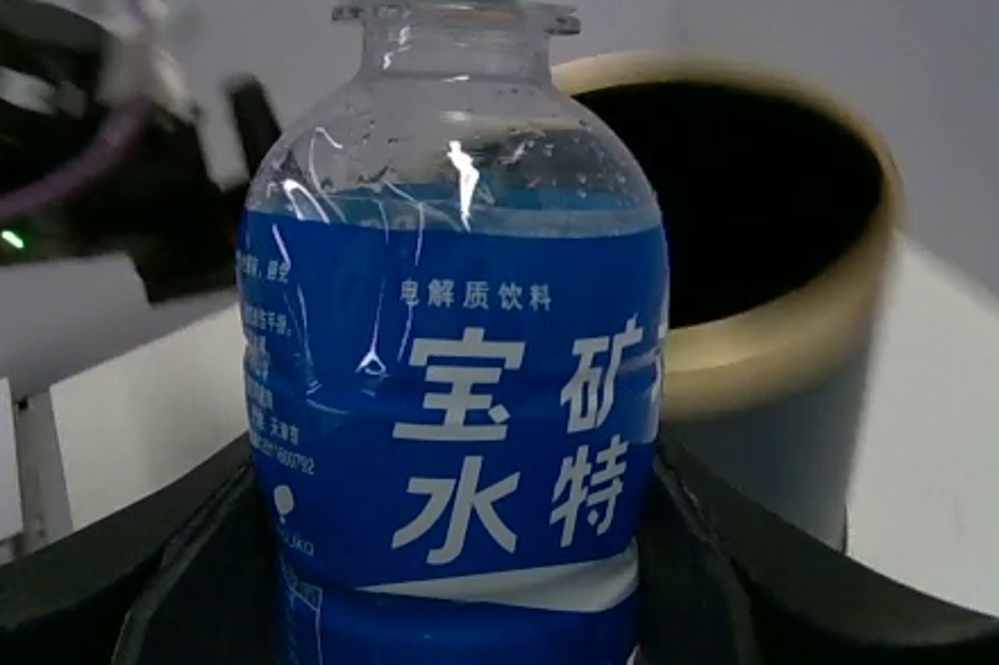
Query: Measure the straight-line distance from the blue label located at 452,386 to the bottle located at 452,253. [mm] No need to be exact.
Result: 15
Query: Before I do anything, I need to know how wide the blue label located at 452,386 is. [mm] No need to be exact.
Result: 52
